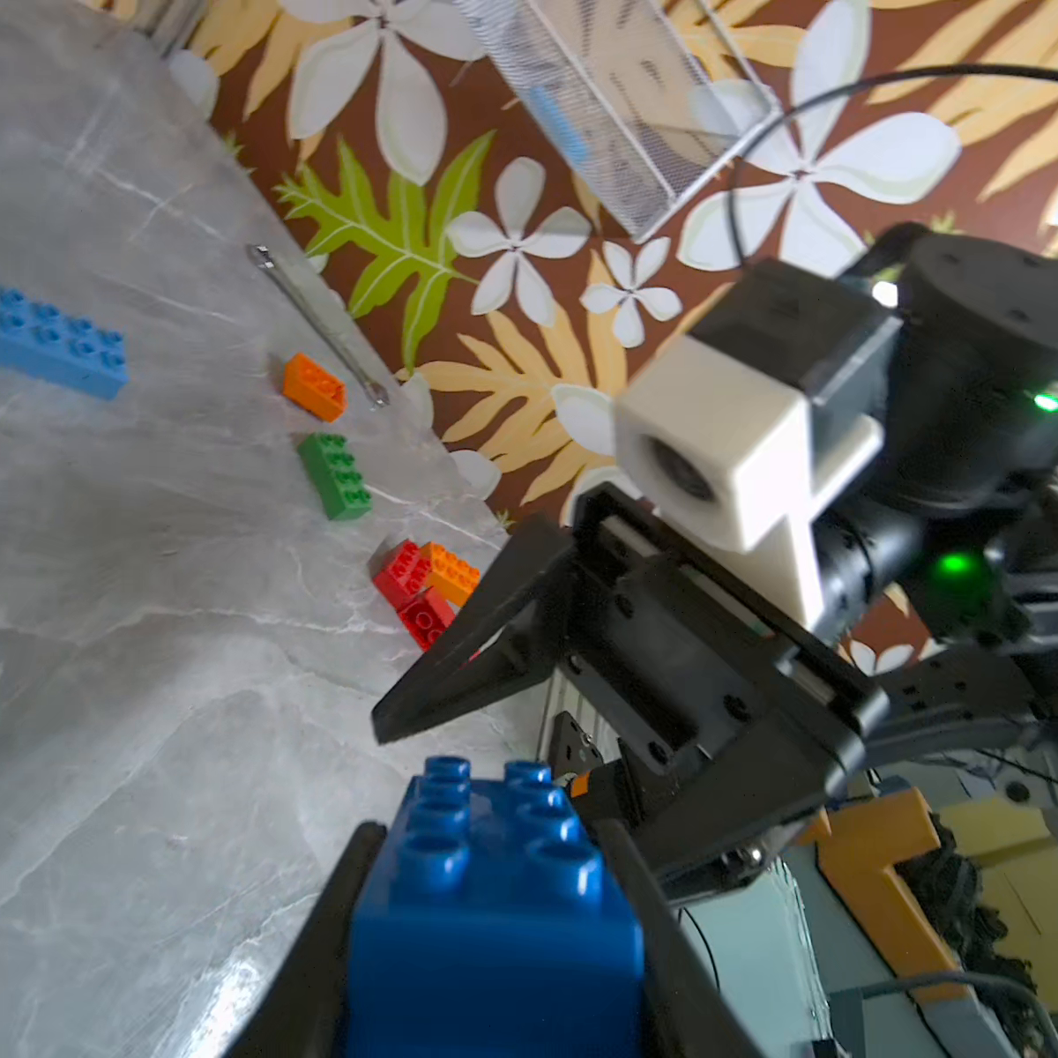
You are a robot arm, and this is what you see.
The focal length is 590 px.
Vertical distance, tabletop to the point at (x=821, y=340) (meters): 0.296
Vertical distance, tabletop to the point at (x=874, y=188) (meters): 0.459
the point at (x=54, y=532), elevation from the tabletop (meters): 0.000
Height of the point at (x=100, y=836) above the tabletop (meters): 0.000
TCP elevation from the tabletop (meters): 0.215
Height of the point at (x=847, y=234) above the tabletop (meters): 0.426
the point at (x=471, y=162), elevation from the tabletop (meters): 0.181
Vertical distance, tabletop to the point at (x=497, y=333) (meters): 0.106
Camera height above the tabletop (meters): 0.280
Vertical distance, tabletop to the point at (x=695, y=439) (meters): 0.270
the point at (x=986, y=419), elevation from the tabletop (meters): 0.329
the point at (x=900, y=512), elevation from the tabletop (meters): 0.303
